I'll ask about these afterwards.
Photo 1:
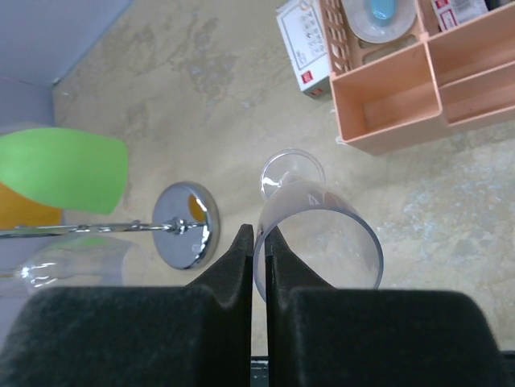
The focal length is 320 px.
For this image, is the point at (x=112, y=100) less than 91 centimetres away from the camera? yes
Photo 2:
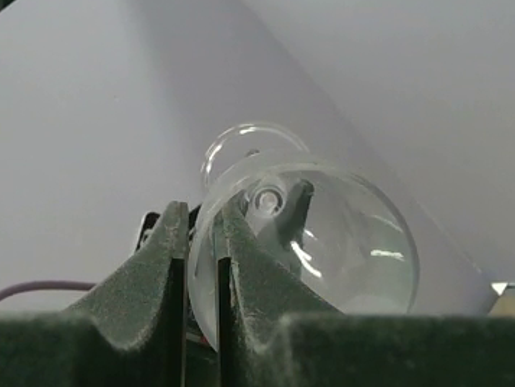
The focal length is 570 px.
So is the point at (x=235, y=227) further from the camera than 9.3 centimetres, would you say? yes
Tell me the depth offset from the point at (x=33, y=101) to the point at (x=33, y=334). about -79.6 centimetres
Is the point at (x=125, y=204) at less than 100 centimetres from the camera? yes
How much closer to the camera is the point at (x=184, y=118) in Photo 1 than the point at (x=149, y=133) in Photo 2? 34.2 centimetres
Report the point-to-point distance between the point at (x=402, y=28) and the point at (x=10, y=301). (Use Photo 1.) about 89.8 centimetres
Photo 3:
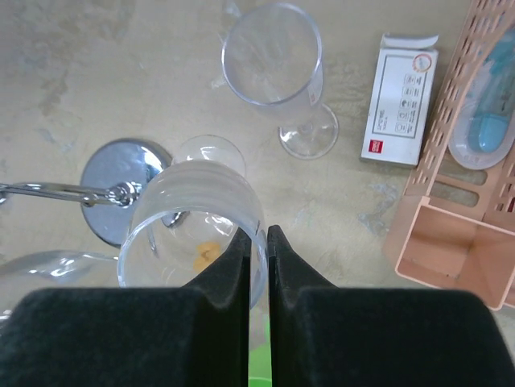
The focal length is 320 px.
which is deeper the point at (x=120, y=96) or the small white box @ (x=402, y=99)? the point at (x=120, y=96)
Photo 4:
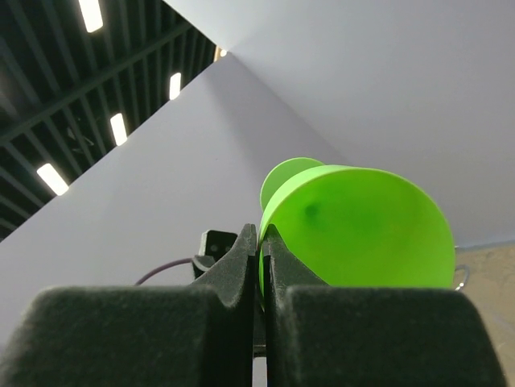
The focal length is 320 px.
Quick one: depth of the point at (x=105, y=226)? about 78.7 centimetres
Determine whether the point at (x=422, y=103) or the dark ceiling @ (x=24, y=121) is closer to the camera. the point at (x=422, y=103)
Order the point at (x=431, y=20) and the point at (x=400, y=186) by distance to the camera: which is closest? the point at (x=400, y=186)
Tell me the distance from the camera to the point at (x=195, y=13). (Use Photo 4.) about 97.0 centimetres
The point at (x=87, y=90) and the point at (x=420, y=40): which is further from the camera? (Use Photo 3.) the point at (x=87, y=90)
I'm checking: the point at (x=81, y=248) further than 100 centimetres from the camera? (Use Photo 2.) no
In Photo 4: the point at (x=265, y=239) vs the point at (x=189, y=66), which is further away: the point at (x=189, y=66)
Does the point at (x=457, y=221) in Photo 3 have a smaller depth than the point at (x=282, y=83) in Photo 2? yes
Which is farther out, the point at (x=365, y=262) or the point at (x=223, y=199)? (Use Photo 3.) the point at (x=365, y=262)
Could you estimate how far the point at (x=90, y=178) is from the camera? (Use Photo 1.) about 29.3 centimetres
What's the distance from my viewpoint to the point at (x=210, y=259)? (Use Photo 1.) about 49.9 centimetres
